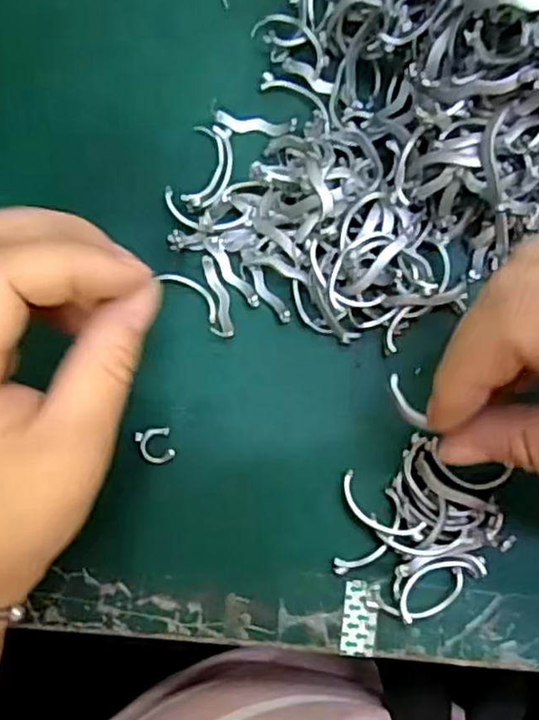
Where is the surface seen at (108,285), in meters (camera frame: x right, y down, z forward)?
(-0.044, -0.020, 0.182)

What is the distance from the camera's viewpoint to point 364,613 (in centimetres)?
24.7

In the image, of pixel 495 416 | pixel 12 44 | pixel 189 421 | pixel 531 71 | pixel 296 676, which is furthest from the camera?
pixel 296 676

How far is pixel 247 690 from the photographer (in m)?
0.303

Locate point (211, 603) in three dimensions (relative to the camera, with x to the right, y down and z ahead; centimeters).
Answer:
(-2.3, 9.5, 24.8)

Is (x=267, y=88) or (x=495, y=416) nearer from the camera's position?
(x=495, y=416)

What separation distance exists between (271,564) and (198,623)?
0.120 ft

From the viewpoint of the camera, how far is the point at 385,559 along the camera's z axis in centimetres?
25.0

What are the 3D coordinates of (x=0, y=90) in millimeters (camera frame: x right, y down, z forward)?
(-114, -112, 286)

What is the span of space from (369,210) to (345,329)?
0.147ft

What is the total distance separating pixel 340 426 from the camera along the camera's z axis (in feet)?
0.849

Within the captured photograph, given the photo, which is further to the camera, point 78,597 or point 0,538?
point 78,597

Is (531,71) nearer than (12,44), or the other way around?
(531,71)

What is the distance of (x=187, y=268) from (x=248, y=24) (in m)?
0.101

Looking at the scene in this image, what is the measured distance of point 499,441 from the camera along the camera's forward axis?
7.77 inches

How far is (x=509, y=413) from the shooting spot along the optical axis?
19.8 centimetres

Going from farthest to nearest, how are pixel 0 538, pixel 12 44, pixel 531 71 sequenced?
1. pixel 12 44
2. pixel 531 71
3. pixel 0 538

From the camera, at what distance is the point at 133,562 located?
0.825 feet

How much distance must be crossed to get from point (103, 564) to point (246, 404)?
85 millimetres

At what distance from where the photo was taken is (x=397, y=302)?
0.850 ft

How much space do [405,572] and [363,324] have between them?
9.3 centimetres

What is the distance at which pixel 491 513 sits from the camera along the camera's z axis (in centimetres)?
24.7

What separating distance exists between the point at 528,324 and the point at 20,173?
0.212 metres
